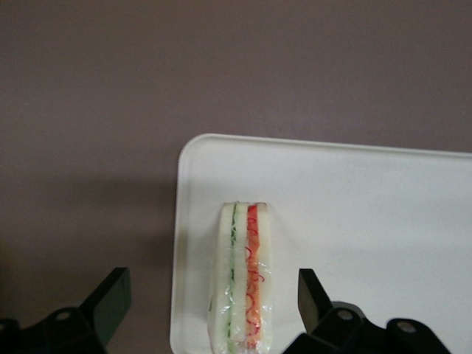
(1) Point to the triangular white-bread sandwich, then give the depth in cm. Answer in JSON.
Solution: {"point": [245, 276], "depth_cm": 23.2}
